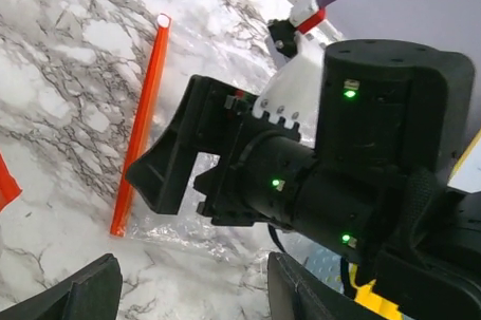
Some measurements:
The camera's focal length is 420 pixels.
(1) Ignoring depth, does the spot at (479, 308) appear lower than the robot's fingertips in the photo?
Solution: yes
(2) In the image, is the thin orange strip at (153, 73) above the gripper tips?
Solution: yes
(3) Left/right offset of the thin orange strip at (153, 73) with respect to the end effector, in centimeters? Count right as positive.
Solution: -5.5
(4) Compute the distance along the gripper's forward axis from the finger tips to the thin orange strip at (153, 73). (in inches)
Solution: 12.8
